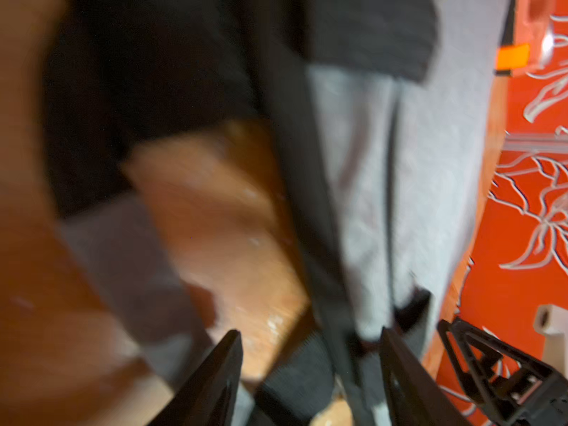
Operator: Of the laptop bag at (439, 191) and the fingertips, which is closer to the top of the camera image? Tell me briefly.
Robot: The laptop bag at (439, 191) is nearer the top of the camera image than the fingertips.
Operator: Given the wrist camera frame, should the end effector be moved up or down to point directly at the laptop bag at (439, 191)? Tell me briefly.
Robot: Go up to aim at the laptop bag at (439, 191).
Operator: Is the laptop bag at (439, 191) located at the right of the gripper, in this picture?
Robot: yes
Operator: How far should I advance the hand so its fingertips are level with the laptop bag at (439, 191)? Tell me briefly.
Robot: The laptop bag at (439, 191) is 71 mm ahead.
